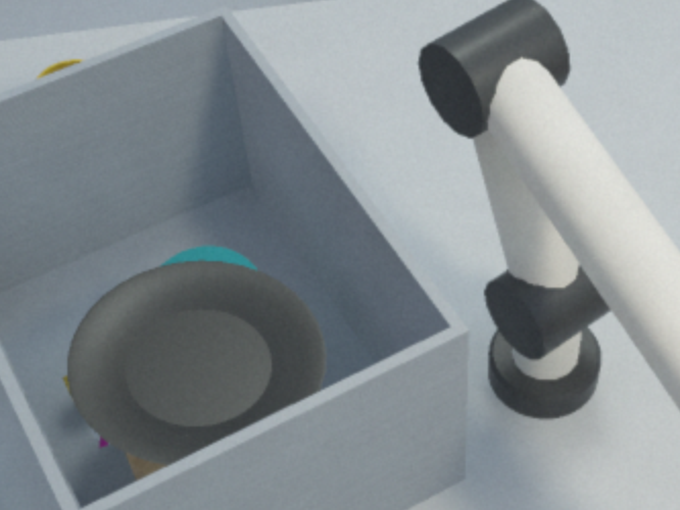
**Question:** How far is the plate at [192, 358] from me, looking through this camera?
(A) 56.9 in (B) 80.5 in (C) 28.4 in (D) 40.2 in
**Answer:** (D)

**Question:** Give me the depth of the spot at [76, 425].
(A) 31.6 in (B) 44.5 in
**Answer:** (B)

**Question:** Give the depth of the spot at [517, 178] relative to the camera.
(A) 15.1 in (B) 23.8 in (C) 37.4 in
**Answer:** (C)

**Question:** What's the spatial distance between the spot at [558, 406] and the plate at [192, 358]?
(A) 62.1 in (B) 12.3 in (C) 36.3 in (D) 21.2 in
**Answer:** (B)

